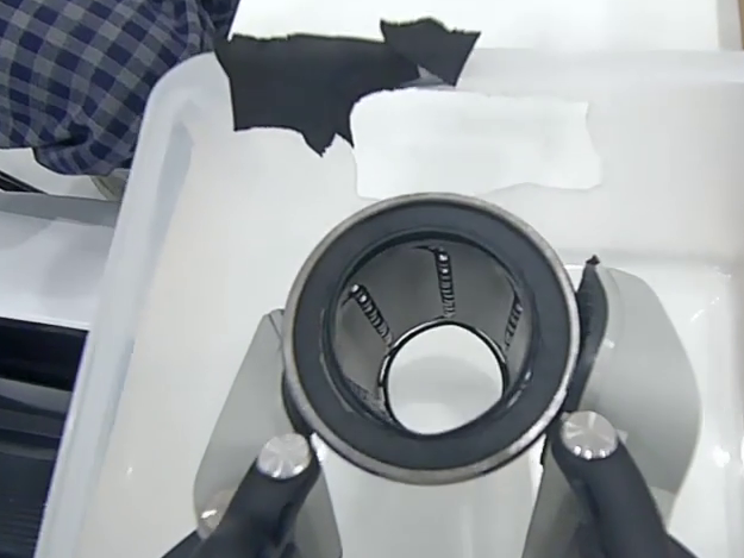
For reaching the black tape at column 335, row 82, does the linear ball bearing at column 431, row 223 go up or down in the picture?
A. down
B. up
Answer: B
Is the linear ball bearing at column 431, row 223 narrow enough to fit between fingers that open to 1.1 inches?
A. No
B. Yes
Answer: A
